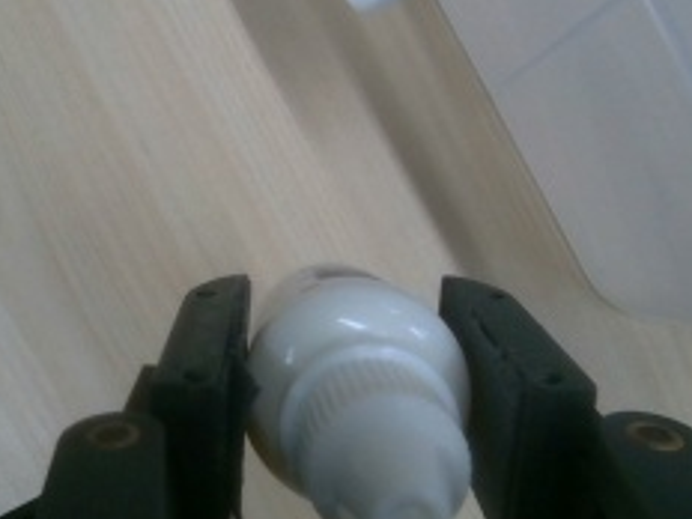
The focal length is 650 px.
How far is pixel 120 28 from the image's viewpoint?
19.5 cm

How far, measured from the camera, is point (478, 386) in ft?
0.28

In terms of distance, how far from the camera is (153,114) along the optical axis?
19.6 cm

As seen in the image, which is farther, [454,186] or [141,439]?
[454,186]

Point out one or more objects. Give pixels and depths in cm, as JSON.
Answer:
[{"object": "small white bottle", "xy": [362, 410], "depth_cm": 7.1}]

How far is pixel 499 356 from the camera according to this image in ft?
0.27

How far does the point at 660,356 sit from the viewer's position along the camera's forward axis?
0.713ft

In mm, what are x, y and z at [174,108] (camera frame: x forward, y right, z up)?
(197, -53, 46)

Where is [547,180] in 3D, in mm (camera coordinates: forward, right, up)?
(204, 60, 24)

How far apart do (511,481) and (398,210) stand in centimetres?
13.6

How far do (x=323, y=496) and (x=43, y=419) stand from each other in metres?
0.15

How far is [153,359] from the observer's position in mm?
196

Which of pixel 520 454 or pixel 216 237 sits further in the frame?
pixel 216 237

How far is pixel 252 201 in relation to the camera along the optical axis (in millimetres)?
200

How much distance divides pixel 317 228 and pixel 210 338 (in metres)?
0.12

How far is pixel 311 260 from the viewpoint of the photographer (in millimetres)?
203

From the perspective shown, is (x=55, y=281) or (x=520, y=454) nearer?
(x=520, y=454)
